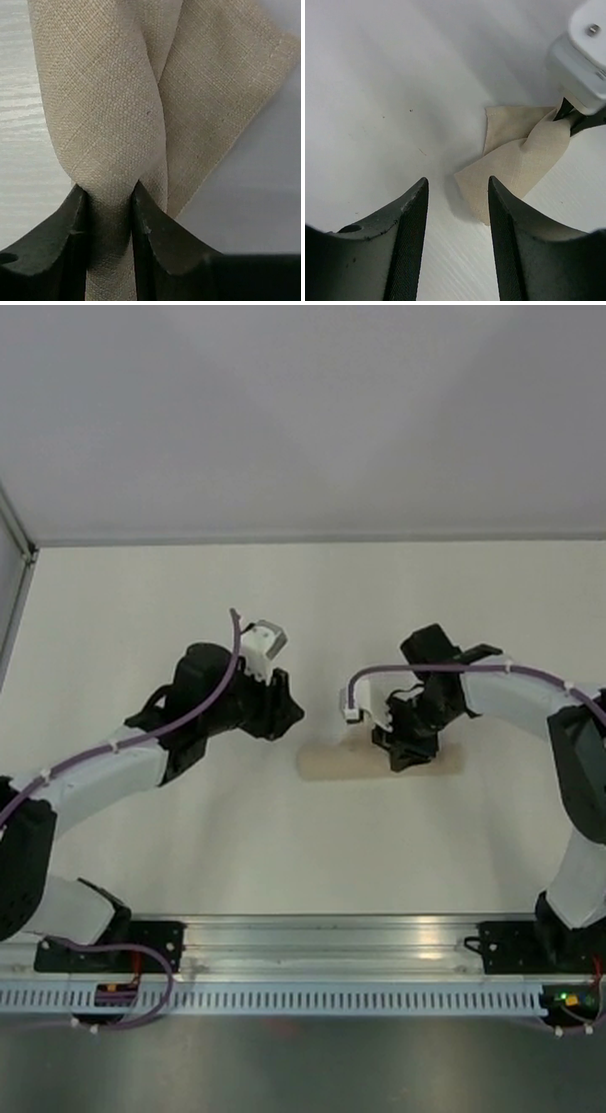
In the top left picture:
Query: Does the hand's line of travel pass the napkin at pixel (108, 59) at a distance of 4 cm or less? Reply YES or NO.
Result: NO
